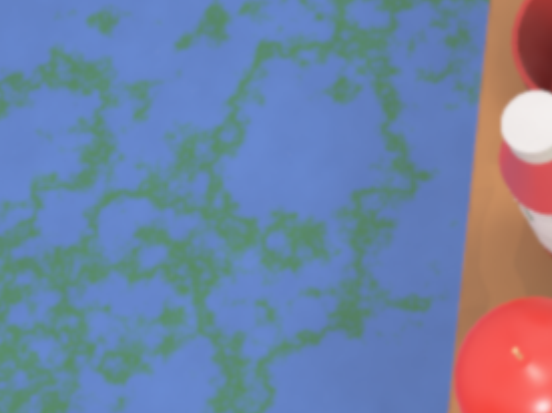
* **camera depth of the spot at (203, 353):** 1.88 meters.
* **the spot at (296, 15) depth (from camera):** 1.98 meters.
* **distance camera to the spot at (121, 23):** 2.04 meters.
